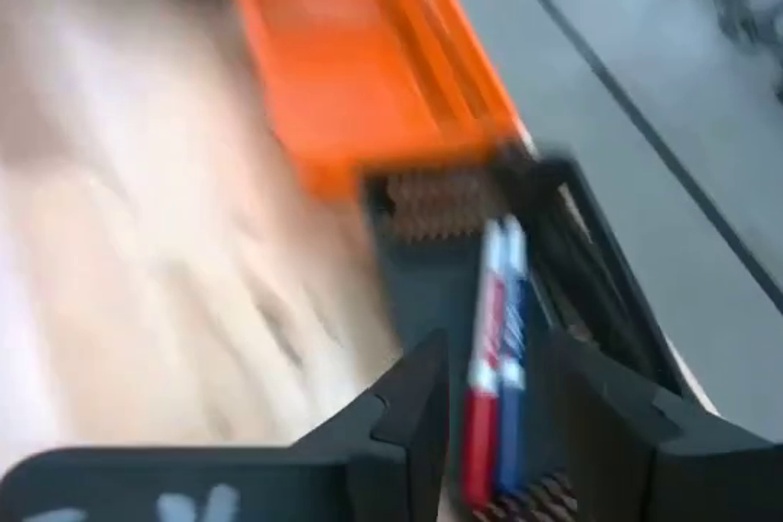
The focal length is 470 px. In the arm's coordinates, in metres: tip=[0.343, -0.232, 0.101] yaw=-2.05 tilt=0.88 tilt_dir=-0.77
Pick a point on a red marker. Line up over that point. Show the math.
Red marker: at (480, 437)
Going straight down, the gripper lands at: (390, 418)
Offset right in the image ≈ 0.039 m
Offset up in the image ≈ -0.007 m
Image right, in the arm's axes = (cos(yaw), sin(yaw)) = (cos(-2.05), sin(-2.05)) = (-0.461, -0.887)
Image up, in the arm's axes = (-sin(yaw), cos(yaw)) = (0.887, -0.461)
Move = offset right · image right + offset up · image up = 0.039 · (-0.461, -0.887) + (-0.007) · (0.887, -0.461) = (-0.024, -0.031) m
Goal = tip + move = (0.343, -0.232) + (-0.024, -0.031) = (0.319, -0.263) m
Length of the move = √((-0.024)² + (-0.031)²) = 0.039 m
Already lined up (within 0.02 m)? 0.039 ≥ 0.02, so no
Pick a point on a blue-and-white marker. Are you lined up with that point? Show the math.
Blue-and-white marker: at (515, 267)
Going straight down, the gripper lands at: (390, 418)
Offset right in the image ≈ 0.060 m
Offset up in the image ≈ 0.079 m
Image right, in the arm's axes = (cos(yaw), sin(yaw)) = (cos(-2.05), sin(-2.05)) = (-0.461, -0.887)
Image up, in the arm's axes = (-sin(yaw), cos(yaw)) = (0.887, -0.461)
Move = offset right · image right + offset up · image up = 0.060 · (-0.461, -0.887) + 0.079 · (0.887, -0.461) = (0.042, -0.090) m
Goal = tip + move = (0.343, -0.232) + (0.042, -0.090) = (0.385, -0.322) m
Length of the move = √(0.042² + (-0.090)²) = 0.099 m
Lined up (within 0.02 m)? 0.099 ≥ 0.02, so no
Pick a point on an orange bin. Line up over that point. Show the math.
Orange bin: at (383, 92)
Going straight down, the gripper lands at: (390, 418)
Offset right in the image ≈ -0.017 m
Offset up in the image ≈ 0.186 m
Image right, in the arm's axes = (cos(yaw), sin(yaw)) = (cos(-2.05), sin(-2.05)) = (-0.461, -0.887)
Image up, in the arm's axes = (-sin(yaw), cos(yaw)) = (0.887, -0.461)
Move = offset right · image right + offset up · image up = -0.017 · (-0.461, -0.887) + 0.186 · (0.887, -0.461) = (0.173, -0.071) m
Goal = tip + move = (0.343, -0.232) + (0.173, -0.071) = (0.516, -0.303) m
Length of the move = √(0.173² + (-0.071)²) = 0.187 m
Already lined up (within 0.02 m)? 0.187 ≥ 0.02, so no
